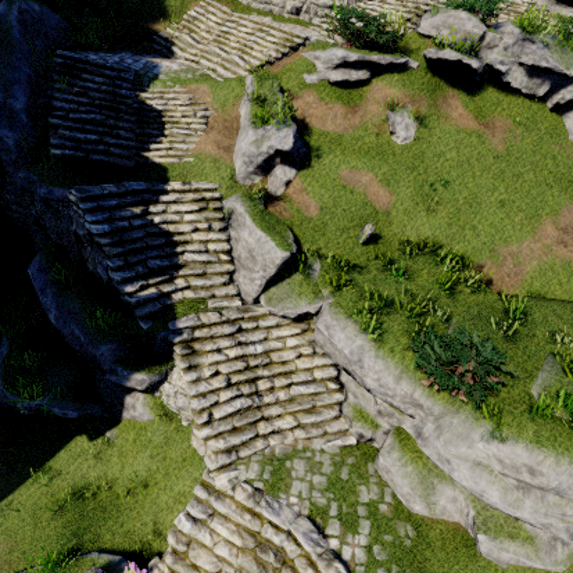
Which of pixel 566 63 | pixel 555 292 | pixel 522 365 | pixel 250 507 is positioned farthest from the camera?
pixel 566 63

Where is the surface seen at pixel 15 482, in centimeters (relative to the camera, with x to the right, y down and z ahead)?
(-665, 481, 1117)

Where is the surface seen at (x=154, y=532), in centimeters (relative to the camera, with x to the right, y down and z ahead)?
(-289, 540, 991)

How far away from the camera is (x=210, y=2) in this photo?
59.3ft

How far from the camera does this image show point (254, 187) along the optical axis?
13277 millimetres

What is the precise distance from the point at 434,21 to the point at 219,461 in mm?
15274

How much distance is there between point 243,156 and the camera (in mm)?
13389

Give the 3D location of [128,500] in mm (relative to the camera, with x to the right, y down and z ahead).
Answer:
(-3616, 4892, 10326)

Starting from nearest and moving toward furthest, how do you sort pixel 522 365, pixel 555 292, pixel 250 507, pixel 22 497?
pixel 250 507 → pixel 522 365 → pixel 22 497 → pixel 555 292

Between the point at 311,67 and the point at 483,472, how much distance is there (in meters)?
13.3

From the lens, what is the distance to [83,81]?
1387cm

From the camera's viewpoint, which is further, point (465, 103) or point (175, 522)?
point (465, 103)

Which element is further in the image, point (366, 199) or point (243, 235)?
point (366, 199)

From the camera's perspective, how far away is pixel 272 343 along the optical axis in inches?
462

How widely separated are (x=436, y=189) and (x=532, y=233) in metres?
3.33

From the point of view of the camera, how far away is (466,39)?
46.4 feet

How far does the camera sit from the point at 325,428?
36.3ft

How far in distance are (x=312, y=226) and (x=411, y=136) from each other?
195 inches

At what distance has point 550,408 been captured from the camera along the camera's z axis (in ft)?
28.4

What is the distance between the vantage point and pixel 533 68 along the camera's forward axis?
1476 cm

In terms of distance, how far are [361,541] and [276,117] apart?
1106 cm

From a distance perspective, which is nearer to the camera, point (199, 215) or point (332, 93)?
point (199, 215)

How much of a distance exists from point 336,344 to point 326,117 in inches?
318
